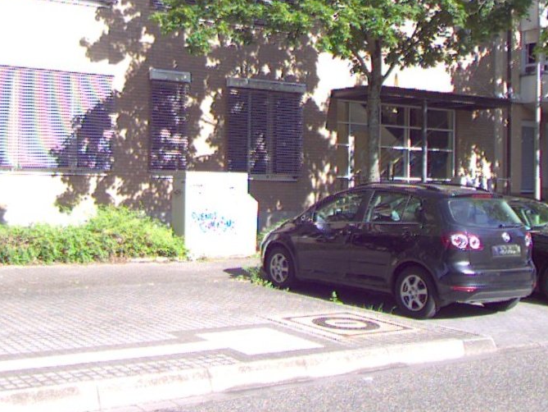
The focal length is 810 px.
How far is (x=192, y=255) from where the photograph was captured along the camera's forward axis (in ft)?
46.3

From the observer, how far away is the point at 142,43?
20.1 meters

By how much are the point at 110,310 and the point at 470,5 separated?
42.5 ft

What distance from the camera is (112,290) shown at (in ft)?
32.0

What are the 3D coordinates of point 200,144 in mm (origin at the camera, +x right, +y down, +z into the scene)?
(-1985, -1554, 21217)

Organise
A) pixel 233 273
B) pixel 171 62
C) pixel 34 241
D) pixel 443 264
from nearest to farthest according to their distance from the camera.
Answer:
pixel 443 264 → pixel 233 273 → pixel 34 241 → pixel 171 62

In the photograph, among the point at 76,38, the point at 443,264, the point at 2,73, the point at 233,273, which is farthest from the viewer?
the point at 76,38

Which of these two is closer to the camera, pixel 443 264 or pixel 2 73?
pixel 443 264

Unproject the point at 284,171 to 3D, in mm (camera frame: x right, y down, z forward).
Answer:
(248, -925, 23171)

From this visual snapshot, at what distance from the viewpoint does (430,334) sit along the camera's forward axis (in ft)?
26.7

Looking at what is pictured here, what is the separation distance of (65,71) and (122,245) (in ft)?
20.4

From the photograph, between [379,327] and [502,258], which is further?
[502,258]

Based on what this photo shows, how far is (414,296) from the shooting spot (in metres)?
10.2

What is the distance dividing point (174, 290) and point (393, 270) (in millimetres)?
2744

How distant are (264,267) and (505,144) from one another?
1879cm

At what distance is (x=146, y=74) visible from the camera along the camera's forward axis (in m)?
20.2

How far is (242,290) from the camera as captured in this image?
10276 mm

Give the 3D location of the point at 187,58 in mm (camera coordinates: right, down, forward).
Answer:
(-2286, -3708, 20893)

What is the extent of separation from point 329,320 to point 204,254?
6.35 metres

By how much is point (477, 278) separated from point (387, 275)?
3.68 ft

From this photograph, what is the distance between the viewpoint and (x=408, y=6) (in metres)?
16.1

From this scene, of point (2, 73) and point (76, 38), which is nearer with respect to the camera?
point (2, 73)

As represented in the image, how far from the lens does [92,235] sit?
45.1 feet
